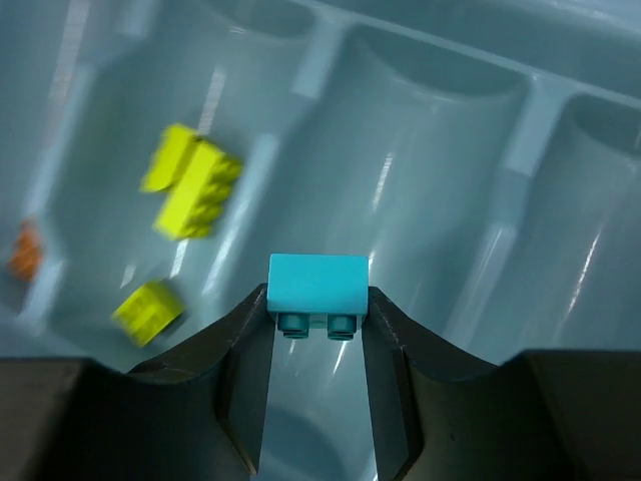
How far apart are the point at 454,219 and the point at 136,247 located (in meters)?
0.219

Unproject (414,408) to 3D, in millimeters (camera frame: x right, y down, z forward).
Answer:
(17, 29, 67)

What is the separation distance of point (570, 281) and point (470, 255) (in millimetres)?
89

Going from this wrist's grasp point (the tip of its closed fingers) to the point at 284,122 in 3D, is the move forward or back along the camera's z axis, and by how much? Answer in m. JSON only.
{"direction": "forward", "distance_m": 0.057}

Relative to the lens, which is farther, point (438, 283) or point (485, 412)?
point (438, 283)

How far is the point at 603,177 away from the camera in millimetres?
229

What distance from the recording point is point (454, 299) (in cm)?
18.9

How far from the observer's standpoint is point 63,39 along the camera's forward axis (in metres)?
0.296

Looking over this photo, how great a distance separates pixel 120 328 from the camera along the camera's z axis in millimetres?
284

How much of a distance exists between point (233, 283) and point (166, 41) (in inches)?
6.52

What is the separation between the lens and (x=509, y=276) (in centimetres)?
24.0

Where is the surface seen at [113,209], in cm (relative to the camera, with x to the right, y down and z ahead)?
(-13.8, -2.0, 26.6)

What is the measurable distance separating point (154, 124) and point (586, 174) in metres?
0.275

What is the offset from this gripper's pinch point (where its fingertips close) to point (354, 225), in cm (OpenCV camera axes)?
(2.4, -2.9, 10.8)

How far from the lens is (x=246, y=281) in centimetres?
22.0

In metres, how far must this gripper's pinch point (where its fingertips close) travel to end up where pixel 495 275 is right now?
0.087

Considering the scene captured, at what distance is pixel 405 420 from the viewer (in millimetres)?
72

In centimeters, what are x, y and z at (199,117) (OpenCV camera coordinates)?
(-8.3, -8.5, 27.7)

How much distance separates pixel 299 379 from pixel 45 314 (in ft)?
0.567

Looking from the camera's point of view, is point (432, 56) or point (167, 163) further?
point (167, 163)

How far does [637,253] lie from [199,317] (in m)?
0.281

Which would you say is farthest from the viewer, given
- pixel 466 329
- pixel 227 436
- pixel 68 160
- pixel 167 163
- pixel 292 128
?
pixel 167 163

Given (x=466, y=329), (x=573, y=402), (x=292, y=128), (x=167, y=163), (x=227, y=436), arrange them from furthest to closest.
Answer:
1. (x=167, y=163)
2. (x=292, y=128)
3. (x=466, y=329)
4. (x=227, y=436)
5. (x=573, y=402)

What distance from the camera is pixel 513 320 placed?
239 millimetres

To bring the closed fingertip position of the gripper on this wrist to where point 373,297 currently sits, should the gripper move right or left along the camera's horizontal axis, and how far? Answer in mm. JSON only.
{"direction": "right", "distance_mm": 18}

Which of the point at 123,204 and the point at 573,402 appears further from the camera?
the point at 123,204

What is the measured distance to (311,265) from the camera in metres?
0.128
